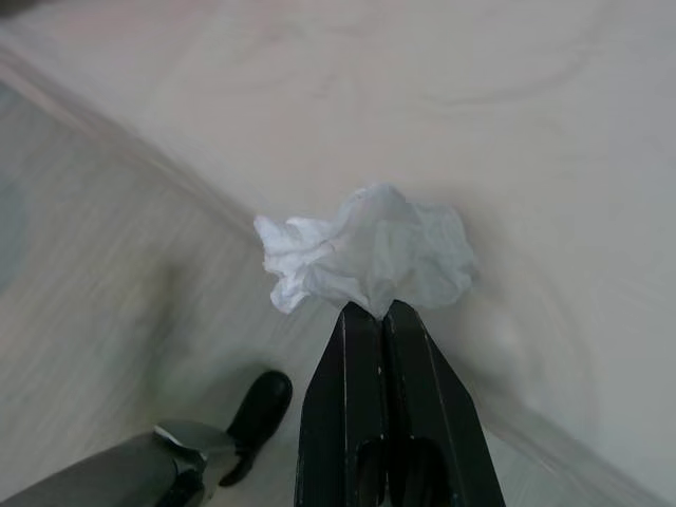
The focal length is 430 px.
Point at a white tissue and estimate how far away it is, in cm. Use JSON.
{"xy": [388, 248], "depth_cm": 10.3}
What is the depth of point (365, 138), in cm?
27.6
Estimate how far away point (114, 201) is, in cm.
71.4
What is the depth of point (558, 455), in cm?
22.3
